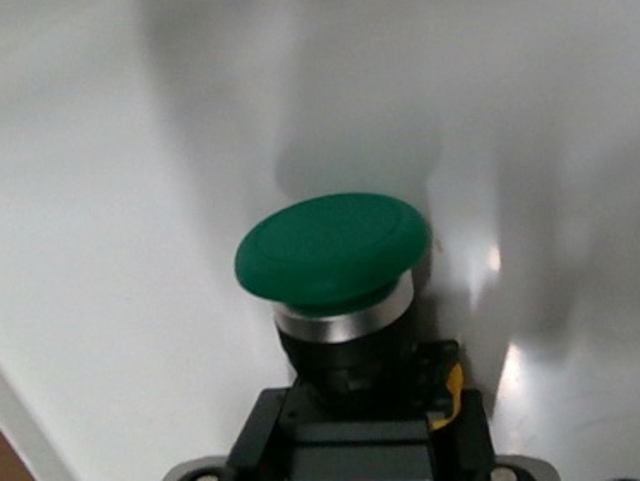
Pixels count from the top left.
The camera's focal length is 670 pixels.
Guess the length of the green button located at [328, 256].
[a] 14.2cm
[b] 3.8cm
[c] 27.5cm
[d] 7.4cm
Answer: [b] 3.8cm
